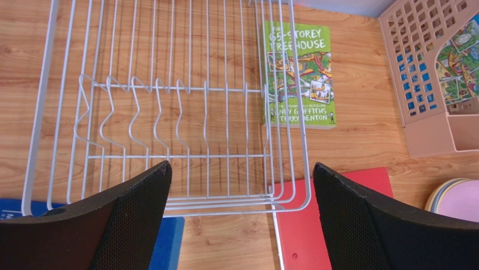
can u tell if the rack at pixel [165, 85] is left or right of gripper Left.
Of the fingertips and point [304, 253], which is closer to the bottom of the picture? Point [304, 253].
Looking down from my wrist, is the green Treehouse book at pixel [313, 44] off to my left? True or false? False.
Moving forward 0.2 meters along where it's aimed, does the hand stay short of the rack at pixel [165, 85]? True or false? True.
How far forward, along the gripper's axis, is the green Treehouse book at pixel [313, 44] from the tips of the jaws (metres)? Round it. ~0.35 meters.
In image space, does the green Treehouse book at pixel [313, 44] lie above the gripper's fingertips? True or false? True.
